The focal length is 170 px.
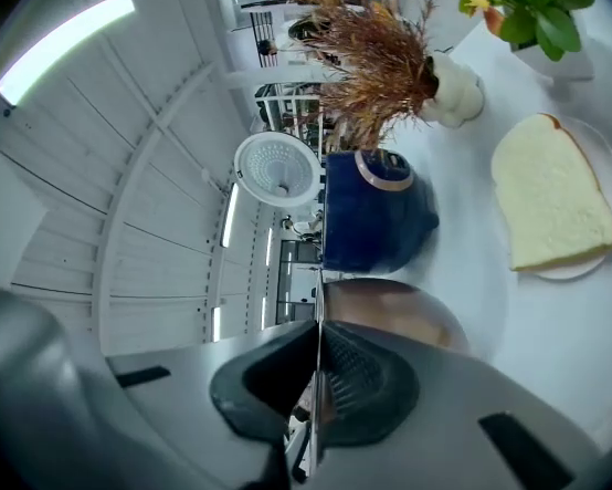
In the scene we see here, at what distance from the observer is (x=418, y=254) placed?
310mm

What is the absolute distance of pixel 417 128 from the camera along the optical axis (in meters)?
0.285

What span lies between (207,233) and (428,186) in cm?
307.4

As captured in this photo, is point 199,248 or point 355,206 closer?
point 355,206

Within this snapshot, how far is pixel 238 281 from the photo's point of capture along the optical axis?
3.809 m

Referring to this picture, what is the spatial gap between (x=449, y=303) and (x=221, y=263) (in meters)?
3.134

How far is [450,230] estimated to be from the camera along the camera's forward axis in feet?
0.699

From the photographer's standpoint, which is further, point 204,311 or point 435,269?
point 204,311

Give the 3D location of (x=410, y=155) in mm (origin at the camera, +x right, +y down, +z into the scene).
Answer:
(252, -220, 330)

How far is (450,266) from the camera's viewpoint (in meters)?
0.210

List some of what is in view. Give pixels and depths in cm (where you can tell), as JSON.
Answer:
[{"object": "green potted plant", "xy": [531, 8]}, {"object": "white perforated steamer tray", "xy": [276, 169], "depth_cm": 47.5}, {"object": "plate", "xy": [603, 166]}]

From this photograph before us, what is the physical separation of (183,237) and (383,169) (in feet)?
8.683

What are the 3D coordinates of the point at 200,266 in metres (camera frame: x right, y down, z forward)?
(-1.729, 0.347, 2.510)

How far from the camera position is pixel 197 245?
95.06 inches

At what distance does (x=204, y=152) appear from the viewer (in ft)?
7.536

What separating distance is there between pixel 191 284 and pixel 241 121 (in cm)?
317.4

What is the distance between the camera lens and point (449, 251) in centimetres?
21.4

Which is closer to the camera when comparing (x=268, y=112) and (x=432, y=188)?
(x=432, y=188)
